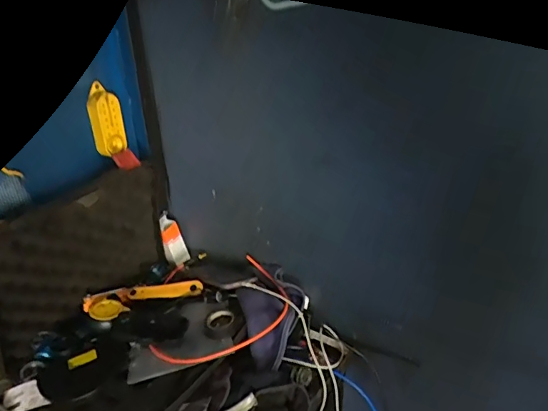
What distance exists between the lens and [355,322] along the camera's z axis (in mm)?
758

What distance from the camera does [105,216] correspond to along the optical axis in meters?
0.754

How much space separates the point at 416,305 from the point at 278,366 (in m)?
0.229

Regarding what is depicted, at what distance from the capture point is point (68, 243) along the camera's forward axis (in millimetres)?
710

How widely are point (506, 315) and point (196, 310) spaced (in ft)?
1.501

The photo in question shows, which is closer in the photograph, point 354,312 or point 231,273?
point 354,312

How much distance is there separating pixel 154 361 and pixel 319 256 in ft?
0.962

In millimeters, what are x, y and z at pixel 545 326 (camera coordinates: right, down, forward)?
(322, 143, 539)

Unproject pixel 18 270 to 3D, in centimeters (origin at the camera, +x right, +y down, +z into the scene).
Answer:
(-36.7, 9.3, 65.3)

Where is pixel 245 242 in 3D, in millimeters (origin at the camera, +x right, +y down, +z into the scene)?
(-53, 68, 830)

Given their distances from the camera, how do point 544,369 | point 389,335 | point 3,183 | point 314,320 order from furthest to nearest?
point 314,320, point 389,335, point 3,183, point 544,369

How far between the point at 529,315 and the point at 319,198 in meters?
0.295

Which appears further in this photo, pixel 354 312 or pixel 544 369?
pixel 354 312

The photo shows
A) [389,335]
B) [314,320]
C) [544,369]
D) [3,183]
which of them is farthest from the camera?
[314,320]

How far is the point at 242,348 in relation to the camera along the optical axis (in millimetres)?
663

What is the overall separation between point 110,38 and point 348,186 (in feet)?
1.567

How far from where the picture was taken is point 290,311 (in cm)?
72.5

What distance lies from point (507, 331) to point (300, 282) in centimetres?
32.7

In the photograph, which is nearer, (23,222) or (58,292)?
(23,222)

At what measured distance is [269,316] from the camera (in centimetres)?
72.5

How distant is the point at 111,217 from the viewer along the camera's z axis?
2.520 feet

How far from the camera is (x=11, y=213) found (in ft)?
2.218

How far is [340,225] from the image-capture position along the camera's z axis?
25.44 inches
